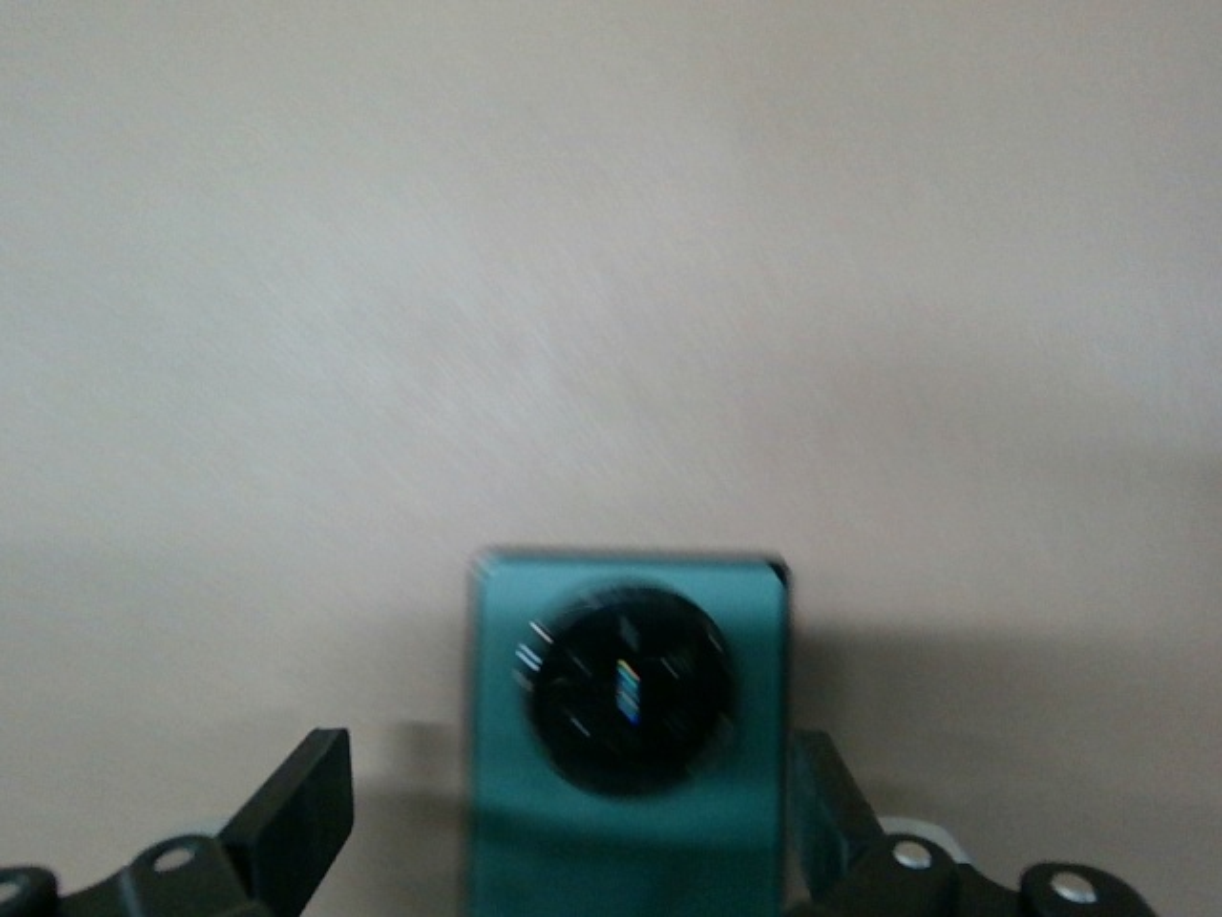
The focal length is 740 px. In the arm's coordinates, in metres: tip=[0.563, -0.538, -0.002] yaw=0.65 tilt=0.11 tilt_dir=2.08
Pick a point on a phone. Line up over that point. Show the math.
Phone: pixel (568, 812)
Going straight down, the gripper lands at: (570, 746)
Error right in the picture ≈ 0.000 m
Error up in the picture ≈ -0.009 m
Picture right, in the arm's axes = (cos(yaw), sin(yaw)) = (cos(0.65), sin(0.65)) = (0.796, 0.605)
Picture up, in the arm's axes = (-sin(yaw), cos(yaw)) = (-0.605, 0.796)
Move = error right × picture right + error up × picture up = 0.000 × (0.796, 0.605) + (-0.009) × (-0.605, 0.796) = (0.005, -0.007) m
New position = tip + move = (0.563, -0.538) + (0.005, -0.007) = (0.568, -0.545) m
Length of the move = √(0.005² + (-0.007)²) = 0.009 m
Lined up already (within 0.02 m)? 0.009 < 0.02, so yes
